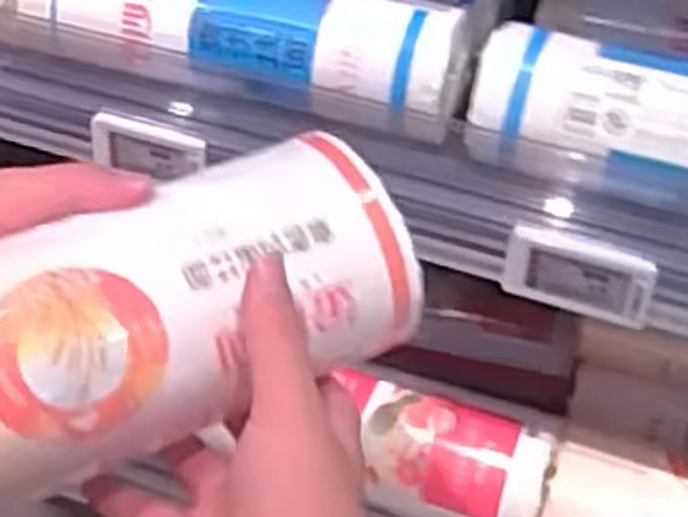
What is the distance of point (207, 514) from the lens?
442mm

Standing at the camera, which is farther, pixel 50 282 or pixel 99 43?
pixel 99 43

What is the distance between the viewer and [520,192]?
0.567 metres

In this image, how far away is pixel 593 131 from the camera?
52.9 centimetres

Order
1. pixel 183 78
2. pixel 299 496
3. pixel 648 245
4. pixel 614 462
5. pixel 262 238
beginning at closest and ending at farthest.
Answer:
pixel 299 496 < pixel 262 238 < pixel 648 245 < pixel 183 78 < pixel 614 462

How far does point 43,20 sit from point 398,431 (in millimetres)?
334

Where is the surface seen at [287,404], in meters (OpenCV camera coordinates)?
(-0.020, 0.050, 0.392)

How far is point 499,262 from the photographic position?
1.912 ft

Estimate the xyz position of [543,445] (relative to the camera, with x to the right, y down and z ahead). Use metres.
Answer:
(0.125, 0.117, 0.717)

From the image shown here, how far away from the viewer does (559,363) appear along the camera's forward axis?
0.801 metres

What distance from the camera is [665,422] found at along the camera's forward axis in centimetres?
74.8

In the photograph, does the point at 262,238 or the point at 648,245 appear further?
the point at 648,245

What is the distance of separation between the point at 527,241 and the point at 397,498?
0.807 ft

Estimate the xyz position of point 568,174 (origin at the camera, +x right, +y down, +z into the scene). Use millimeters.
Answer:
(107, -40, 548)

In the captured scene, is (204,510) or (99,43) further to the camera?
(99,43)

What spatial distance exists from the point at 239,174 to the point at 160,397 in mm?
99

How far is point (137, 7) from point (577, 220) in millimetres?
255

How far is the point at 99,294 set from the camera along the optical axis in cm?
40.2

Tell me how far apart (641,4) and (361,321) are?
266 mm

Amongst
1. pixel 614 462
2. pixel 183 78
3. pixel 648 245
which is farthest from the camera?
pixel 614 462

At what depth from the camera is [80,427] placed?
39.4 cm

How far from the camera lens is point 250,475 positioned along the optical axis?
381mm

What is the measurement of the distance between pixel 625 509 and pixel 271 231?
0.365 m
